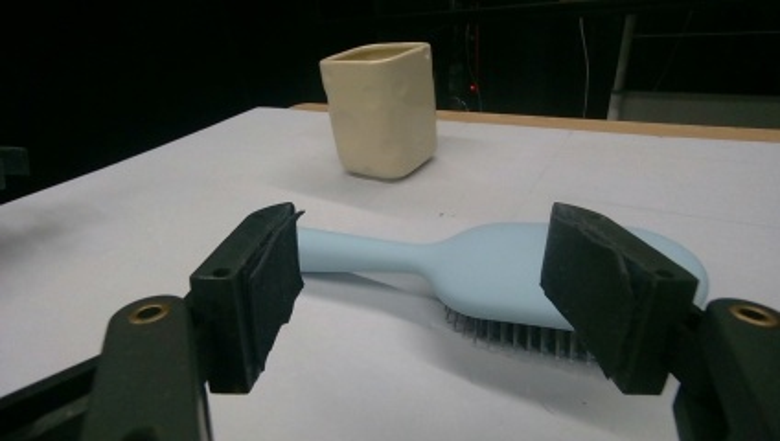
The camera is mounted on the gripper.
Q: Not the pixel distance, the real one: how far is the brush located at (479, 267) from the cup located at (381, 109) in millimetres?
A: I get 187 mm.
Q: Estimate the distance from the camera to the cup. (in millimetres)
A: It's 329 mm away.
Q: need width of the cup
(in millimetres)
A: I'd put it at 95 mm.
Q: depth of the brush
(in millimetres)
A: Roughly 189 mm.
